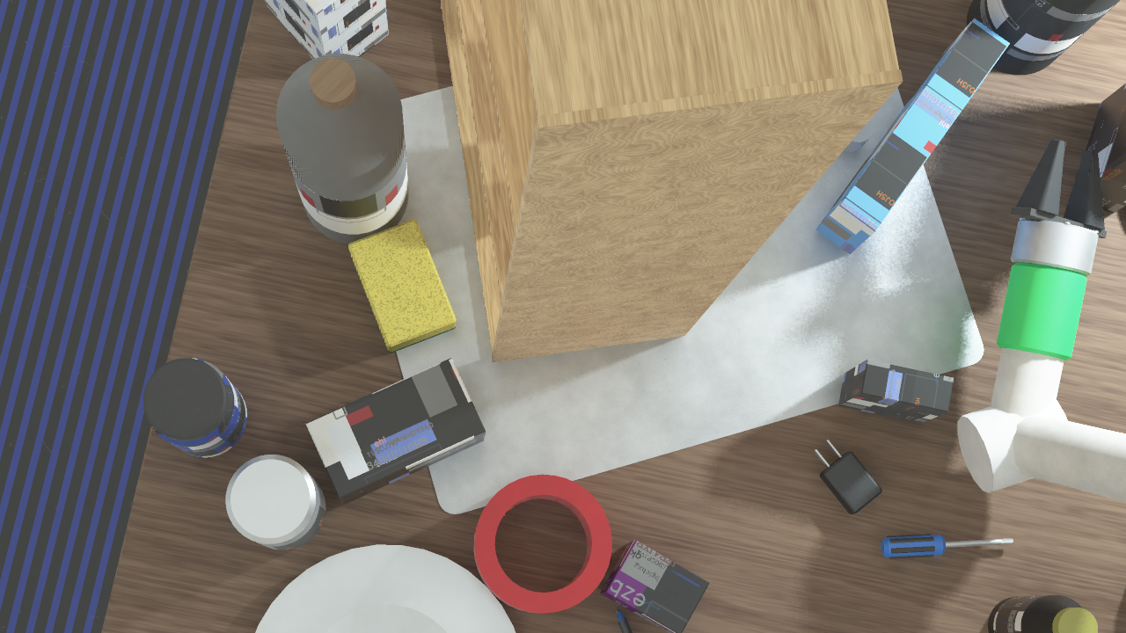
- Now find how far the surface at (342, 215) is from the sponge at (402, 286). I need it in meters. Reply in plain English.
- Taking depth into account, the sponge at (402, 286) and the surface at (342, 215) are 0.09 meters apart.
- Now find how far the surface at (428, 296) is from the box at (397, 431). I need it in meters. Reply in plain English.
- Taking depth into account, the box at (397, 431) and the surface at (428, 296) are 0.12 meters apart.
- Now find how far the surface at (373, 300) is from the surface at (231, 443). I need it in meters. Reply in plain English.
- Taking depth into account, the surface at (231, 443) and the surface at (373, 300) are 0.16 meters apart.
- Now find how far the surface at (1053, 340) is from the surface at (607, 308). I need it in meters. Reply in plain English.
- Taking depth into account, the surface at (607, 308) and the surface at (1053, 340) are 0.36 meters apart.
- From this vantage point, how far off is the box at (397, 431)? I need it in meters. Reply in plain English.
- The box at (397, 431) is at a depth of 1.36 meters.
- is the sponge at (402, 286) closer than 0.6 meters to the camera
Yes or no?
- No.
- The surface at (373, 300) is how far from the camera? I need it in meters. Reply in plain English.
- The camera is separated from the surface at (373, 300) by 1.42 meters.
